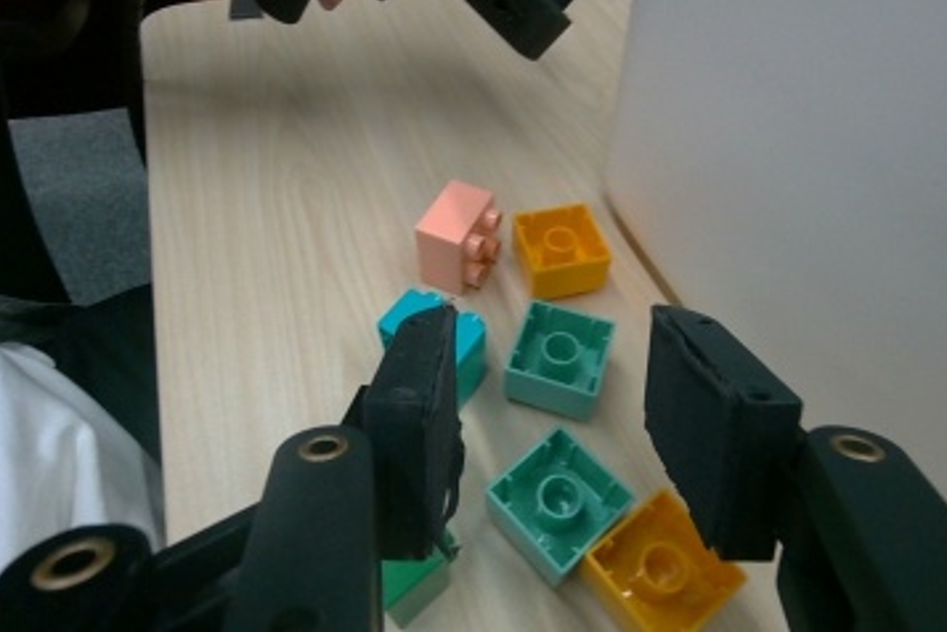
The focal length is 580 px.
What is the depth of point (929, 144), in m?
0.113
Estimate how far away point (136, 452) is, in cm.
23.5
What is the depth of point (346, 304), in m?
0.234
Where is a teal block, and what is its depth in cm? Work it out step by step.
Pixel: (561, 497)
Edge pixels: (515, 543), (596, 462)
Apparent size = √((596 - 515)² + (543 - 462)²) = 115 px
Actual size ≈ 3.4 cm
Distance = focal length × actual size / apparent size = 580 × 3.4 / 115 = 17.1 cm
